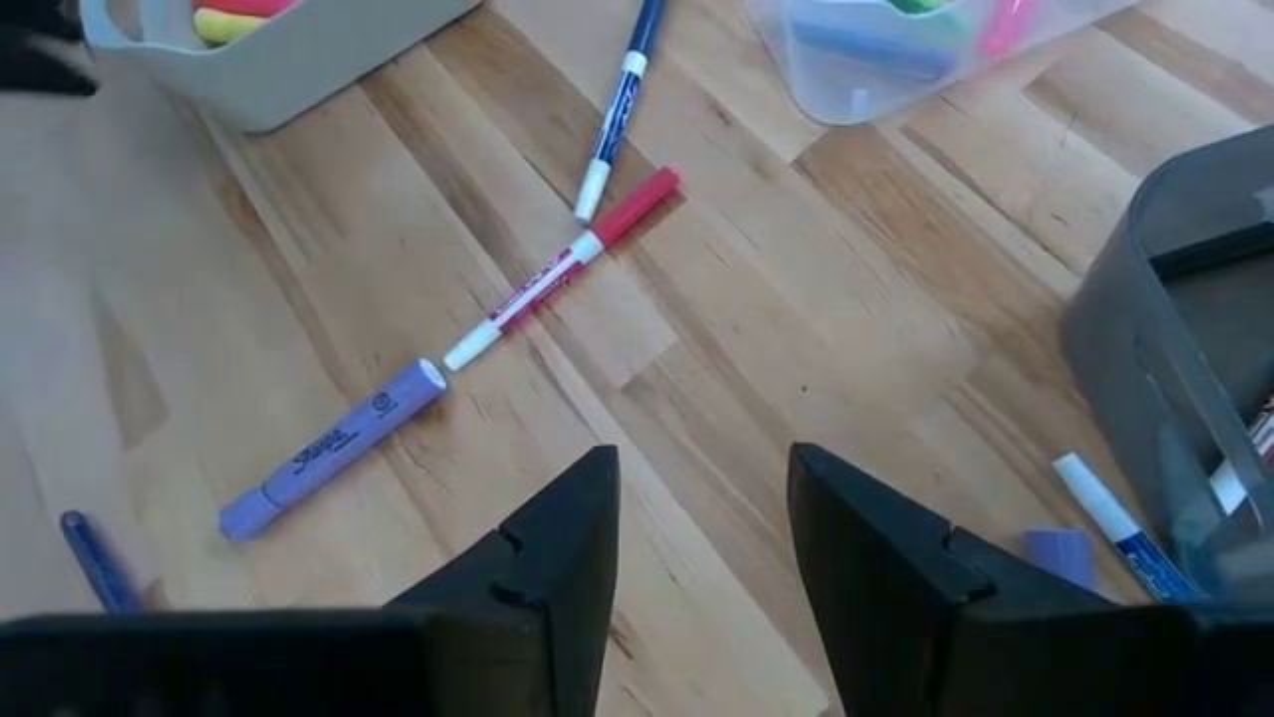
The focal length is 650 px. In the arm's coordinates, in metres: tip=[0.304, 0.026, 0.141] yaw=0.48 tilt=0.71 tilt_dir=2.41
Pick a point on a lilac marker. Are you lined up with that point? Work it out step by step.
Lilac marker: pixel (327, 475)
Where the gripper would land if it went straight down: (790, 519)
Gap right in the picture ≈ -0.201 m
Gap up in the picture ≈ 0.021 m
Picture right, in the arm's axes = (cos(yaw), sin(yaw)) = (cos(0.48), sin(0.48)) = (0.887, 0.462)
Picture up, in the arm's axes = (-sin(yaw), cos(yaw)) = (-0.462, 0.887)
Move = gap right × picture right + gap up × picture up = -0.201 × (0.887, 0.462) + 0.021 × (-0.462, 0.887) = (-0.188, -0.074) m
Goal = tip + move = (0.304, 0.026) + (-0.188, -0.074) = (0.116, -0.048) m
Length of the move = √((-0.188)² + (-0.074)²) = 0.202 m
Lined up (within 0.02 m)? 0.202 ≥ 0.02, so no
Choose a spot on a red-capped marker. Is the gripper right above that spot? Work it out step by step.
Red-capped marker: pixel (568, 263)
Where the gripper would land if it went straight down: (790, 519)
Gap right in the picture ≈ -0.090 m
Gap up in the picture ≈ 0.113 m
Picture right, in the arm's axes = (cos(yaw), sin(yaw)) = (cos(0.48), sin(0.48)) = (0.887, 0.462)
Picture up, in the arm's axes = (-sin(yaw), cos(yaw)) = (-0.462, 0.887)
Move = gap right × picture right + gap up × picture up = -0.090 × (0.887, 0.462) + 0.113 × (-0.462, 0.887) = (-0.132, 0.059) m
Goal = tip + move = (0.304, 0.026) + (-0.132, 0.059) = (0.172, 0.085) m
Length of the move = √((-0.132)² + 0.059²) = 0.145 m
Lined up (within 0.02 m)? 0.145 ≥ 0.02, so no
